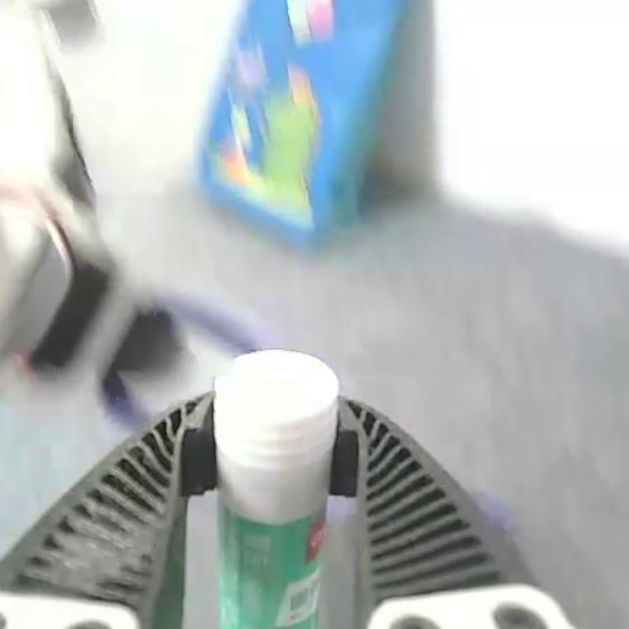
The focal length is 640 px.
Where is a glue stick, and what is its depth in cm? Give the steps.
Location: (275, 406)
Edge pixels: (218, 489), (328, 489)
Size in pixels = 328 - 218 = 110 px
Real size ≈ 2.2 cm
Distance from the camera = focal length · real size / size in pixels = 640 · 2.2 / 110 = 12.8 cm
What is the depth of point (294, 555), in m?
0.130
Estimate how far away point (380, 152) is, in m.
0.685
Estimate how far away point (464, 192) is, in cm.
62.3
